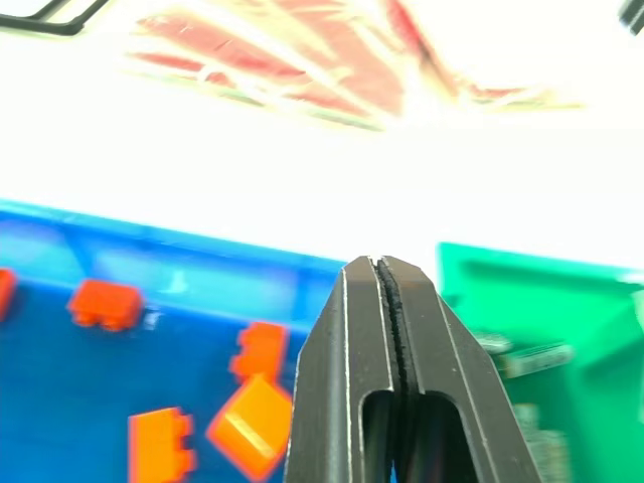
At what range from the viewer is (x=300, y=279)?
192 millimetres

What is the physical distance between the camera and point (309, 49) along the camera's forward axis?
0.379m

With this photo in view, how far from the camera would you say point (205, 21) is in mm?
376

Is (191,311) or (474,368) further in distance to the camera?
(191,311)

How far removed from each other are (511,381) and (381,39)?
1.142 feet

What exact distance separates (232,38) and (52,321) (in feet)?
0.944

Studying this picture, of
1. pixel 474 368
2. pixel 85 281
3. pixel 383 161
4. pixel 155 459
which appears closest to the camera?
pixel 474 368

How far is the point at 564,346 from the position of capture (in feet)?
0.699

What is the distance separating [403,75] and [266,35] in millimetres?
139

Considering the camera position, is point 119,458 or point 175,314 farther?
point 175,314

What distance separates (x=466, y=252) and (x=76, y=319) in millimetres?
200

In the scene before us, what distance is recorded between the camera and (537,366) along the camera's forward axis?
208 millimetres

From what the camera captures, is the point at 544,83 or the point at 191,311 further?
the point at 544,83

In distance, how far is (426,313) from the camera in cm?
6.9

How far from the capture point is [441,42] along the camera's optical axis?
37.8 centimetres

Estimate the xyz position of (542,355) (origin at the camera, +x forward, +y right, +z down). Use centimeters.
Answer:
(21.0, 12.0, 6.1)

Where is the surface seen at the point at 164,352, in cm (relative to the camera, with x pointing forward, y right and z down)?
(20.3, -7.8, 5.7)

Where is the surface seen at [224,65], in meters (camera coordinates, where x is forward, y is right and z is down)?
(0.347, -0.081, -0.154)

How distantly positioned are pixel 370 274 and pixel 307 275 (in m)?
0.111

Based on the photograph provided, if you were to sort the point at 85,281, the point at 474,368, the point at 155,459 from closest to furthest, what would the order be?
1. the point at 474,368
2. the point at 155,459
3. the point at 85,281

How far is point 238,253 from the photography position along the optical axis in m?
0.186

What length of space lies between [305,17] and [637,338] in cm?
39.3

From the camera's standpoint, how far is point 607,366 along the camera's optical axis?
0.190 metres
